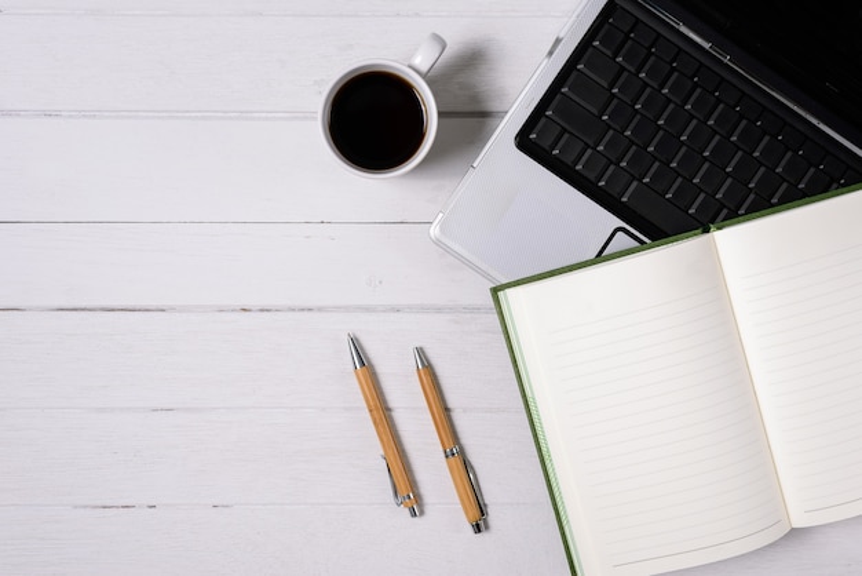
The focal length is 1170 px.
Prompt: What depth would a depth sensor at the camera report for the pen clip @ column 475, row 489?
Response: ~837 millimetres

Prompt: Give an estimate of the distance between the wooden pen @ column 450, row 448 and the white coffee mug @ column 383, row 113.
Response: ~240 millimetres

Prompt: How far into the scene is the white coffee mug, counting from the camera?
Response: ~801 millimetres

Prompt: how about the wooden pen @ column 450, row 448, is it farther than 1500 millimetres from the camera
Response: no

